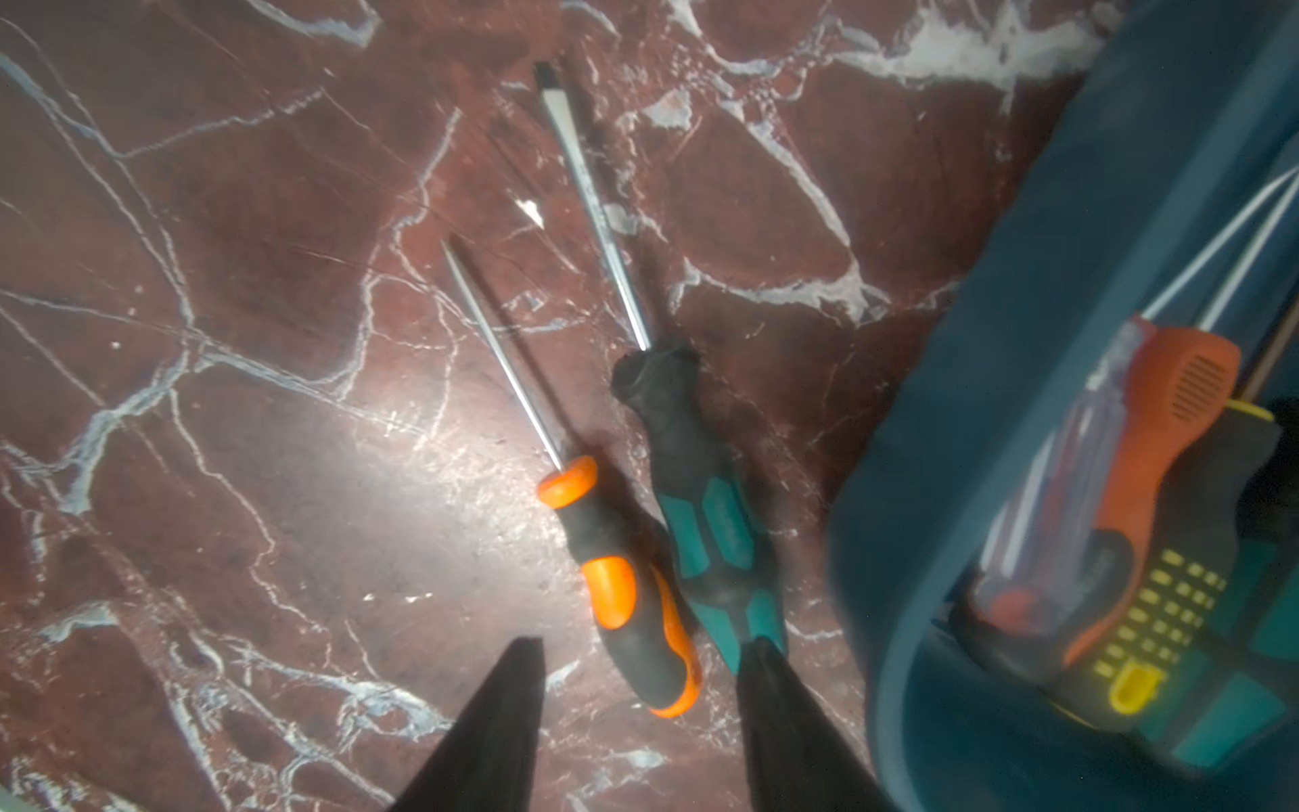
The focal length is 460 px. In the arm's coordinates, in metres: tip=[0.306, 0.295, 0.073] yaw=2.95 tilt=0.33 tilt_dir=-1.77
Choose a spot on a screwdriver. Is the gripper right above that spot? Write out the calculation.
Screwdriver: pixel (724, 556)
Spot straight below the gripper: (641, 565)
Offset right in the image: about 0.022 m
Offset up in the image: about 0.007 m
Image right, in the arm's axes = (cos(yaw), sin(yaw)) = (cos(2.95), sin(2.95)) = (-0.982, 0.190)
Image up, in the arm's axes = (-sin(yaw), cos(yaw)) = (-0.190, -0.982)
Move = offset right * image right + offset up * image up = 0.022 * (-0.982, 0.190) + 0.007 * (-0.190, -0.982) = (-0.023, -0.003) m
New position = tip + move = (0.306, 0.295) + (-0.023, -0.003) = (0.283, 0.292) m
Distance to move = sqrt((-0.023)^2 + (-0.003)^2) = 0.023 m
Lined up (within 0.02 m)? 0.023 >= 0.02, so no
